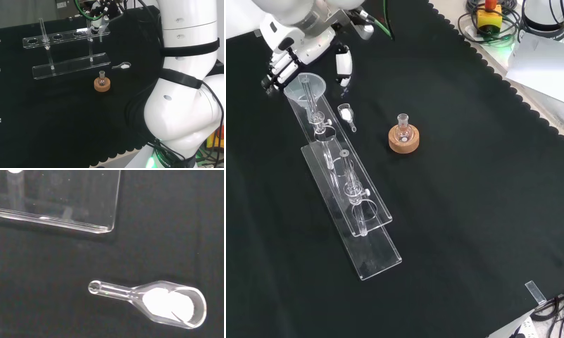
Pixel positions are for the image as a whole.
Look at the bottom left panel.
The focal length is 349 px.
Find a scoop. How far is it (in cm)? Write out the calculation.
Location: (168, 304)
Edge pixels: (88, 286), (206, 311)
Size in the image = sqrt((206 - 88)**2 + (311 - 286)**2) = 121 px
Physical size ~ 10.6 cm
Depth = focal length * physical size / size in the image = 349 * 10.6 / 121 = 30.6 cm
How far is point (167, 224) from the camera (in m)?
0.35
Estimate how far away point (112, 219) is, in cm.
33.5
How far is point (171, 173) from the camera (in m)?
0.37
